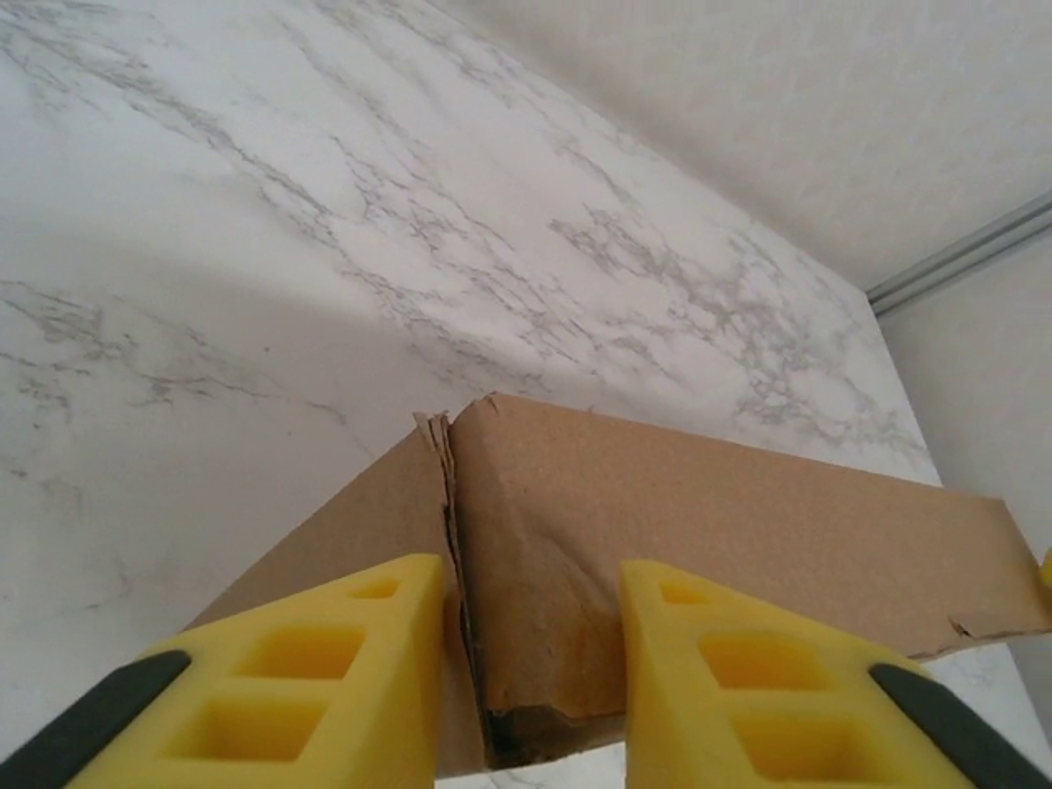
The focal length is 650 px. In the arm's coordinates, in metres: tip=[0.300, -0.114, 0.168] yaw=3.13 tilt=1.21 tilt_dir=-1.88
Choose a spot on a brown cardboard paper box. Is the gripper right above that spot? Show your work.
Brown cardboard paper box: at (531, 493)
Going straight down, the gripper lands at: (530, 592)
Offset right in the picture: about -0.001 m
Offset up in the picture: about 0.015 m
Picture right, in the arm's axes = (cos(yaw), sin(yaw)) = (cos(3.13), sin(3.13)) = (-1.000, 0.012)
Picture up, in the arm's axes = (-sin(yaw), cos(yaw)) = (-0.012, -1.000)
Move = offset right * picture right + offset up * picture up = -0.001 * (-1.000, 0.012) + 0.015 * (-0.012, -1.000) = (0.001, -0.015) m
Target = tip + move = (0.300, -0.114) + (0.001, -0.015) = (0.301, -0.129) m
Distance to move = sqrt(0.001^2 + (-0.015)^2) = 0.015 m
Lined up (within 0.02 m)? 0.015 < 0.02, so yes
